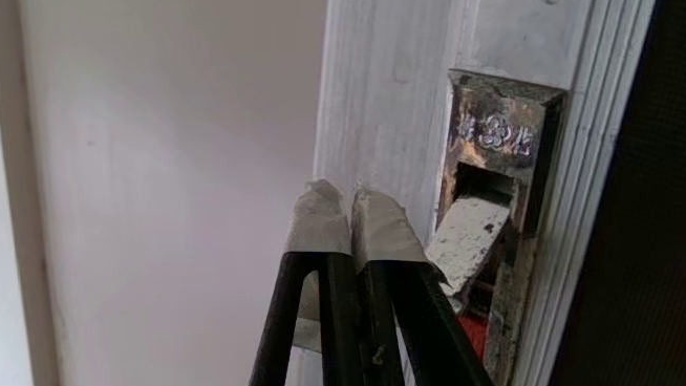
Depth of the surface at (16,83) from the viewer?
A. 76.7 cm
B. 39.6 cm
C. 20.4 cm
A. 76.7 cm

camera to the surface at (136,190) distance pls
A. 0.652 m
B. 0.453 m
A. 0.652 m

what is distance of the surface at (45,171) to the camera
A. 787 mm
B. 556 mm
A. 787 mm

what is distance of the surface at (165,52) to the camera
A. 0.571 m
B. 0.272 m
A. 0.571 m

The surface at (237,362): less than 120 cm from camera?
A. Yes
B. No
A. Yes

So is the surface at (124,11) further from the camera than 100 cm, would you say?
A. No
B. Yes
A. No

